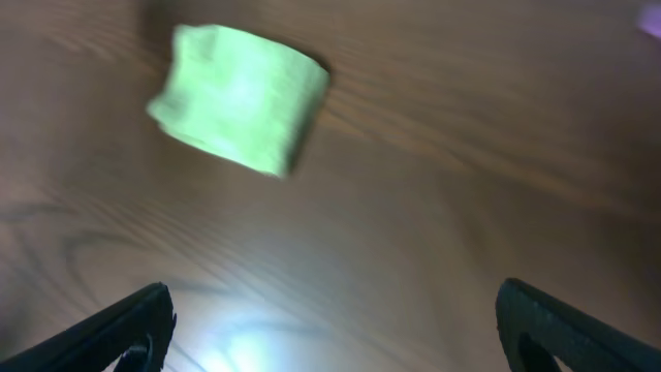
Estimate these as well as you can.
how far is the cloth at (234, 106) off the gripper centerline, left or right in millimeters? About 94 millimetres to the left.
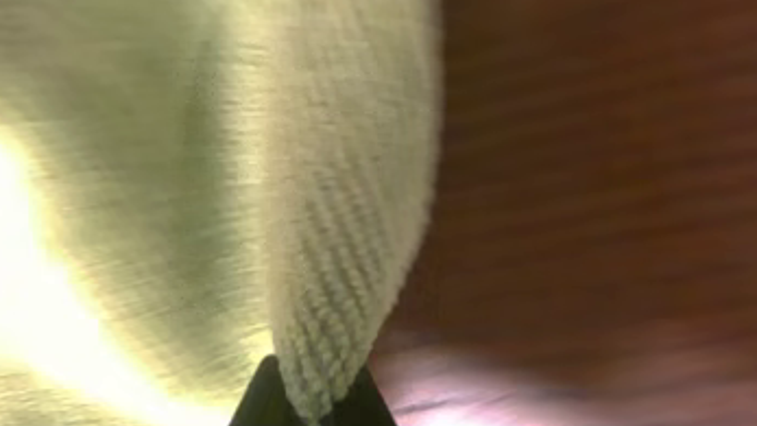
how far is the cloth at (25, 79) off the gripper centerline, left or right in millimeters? About 46 millimetres to the left.
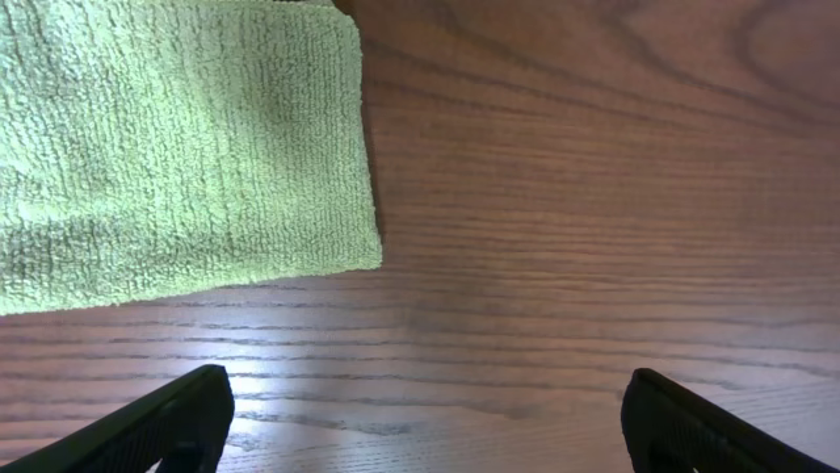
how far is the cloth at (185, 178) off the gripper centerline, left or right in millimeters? About 98 millimetres to the left.
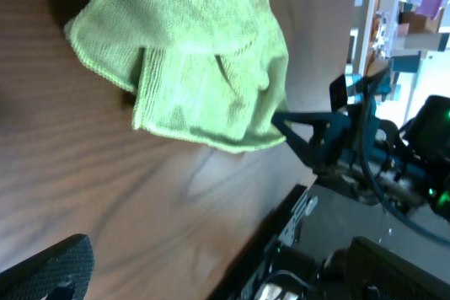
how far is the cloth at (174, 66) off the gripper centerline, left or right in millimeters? About 28 millimetres to the left.
